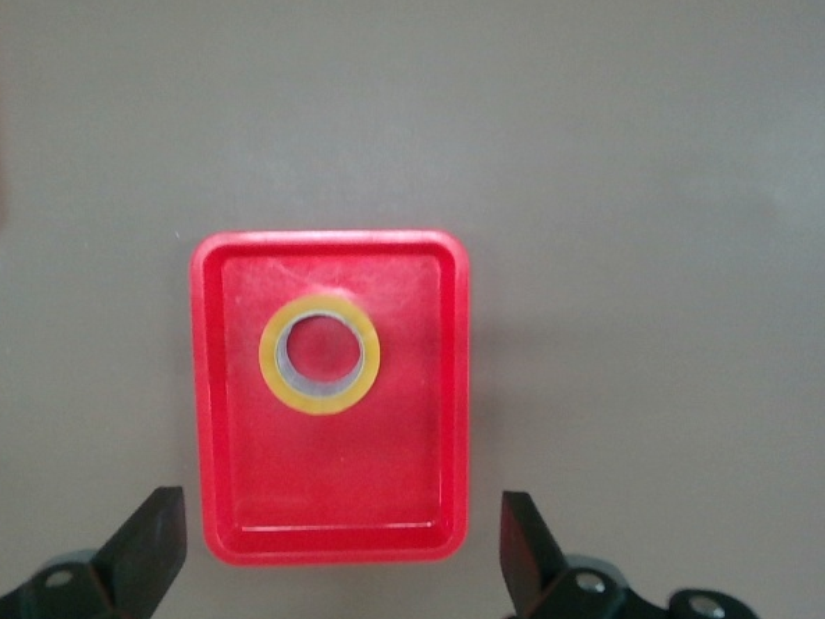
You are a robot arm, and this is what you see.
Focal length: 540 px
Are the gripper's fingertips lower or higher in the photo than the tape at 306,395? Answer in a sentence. In the photo, the gripper's fingertips appear lower than the tape at 306,395.
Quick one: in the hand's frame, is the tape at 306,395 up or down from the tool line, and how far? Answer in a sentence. Go 60 mm down.
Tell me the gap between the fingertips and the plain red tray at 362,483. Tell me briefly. Close to 418 mm.
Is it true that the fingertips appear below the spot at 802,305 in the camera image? Yes.
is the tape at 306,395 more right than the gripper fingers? no
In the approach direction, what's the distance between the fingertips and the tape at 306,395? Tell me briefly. About 331 mm.
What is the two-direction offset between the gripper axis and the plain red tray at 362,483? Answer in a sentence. Move 8 mm left and 169 mm down.
